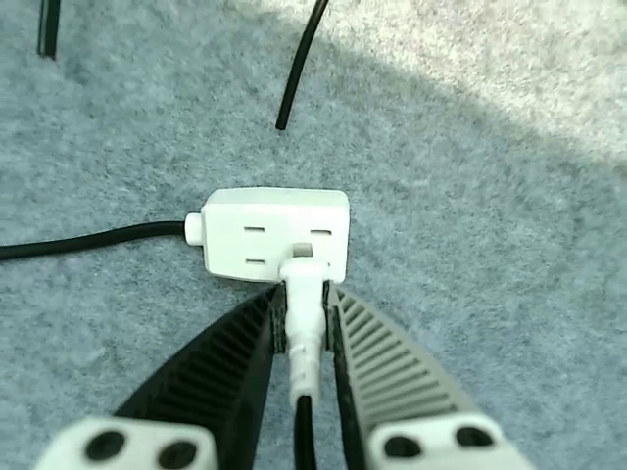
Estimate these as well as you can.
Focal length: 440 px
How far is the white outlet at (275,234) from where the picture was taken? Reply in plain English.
The distance from the camera to the white outlet at (275,234) is 14.5 cm.

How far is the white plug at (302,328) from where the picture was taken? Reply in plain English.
The distance from the camera to the white plug at (302,328) is 12.4 cm.

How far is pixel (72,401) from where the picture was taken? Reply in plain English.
The distance from the camera to pixel (72,401) is 19.0 cm.

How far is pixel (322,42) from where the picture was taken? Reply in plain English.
The distance from the camera to pixel (322,42) is 15.2 cm.

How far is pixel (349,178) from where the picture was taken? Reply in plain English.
The distance from the camera to pixel (349,178) is 16.8 cm.

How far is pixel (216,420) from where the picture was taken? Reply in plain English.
The distance from the camera to pixel (216,420) is 8.2 cm.

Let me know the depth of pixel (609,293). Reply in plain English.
As far as I can tell, pixel (609,293) is 19.4 cm from the camera.

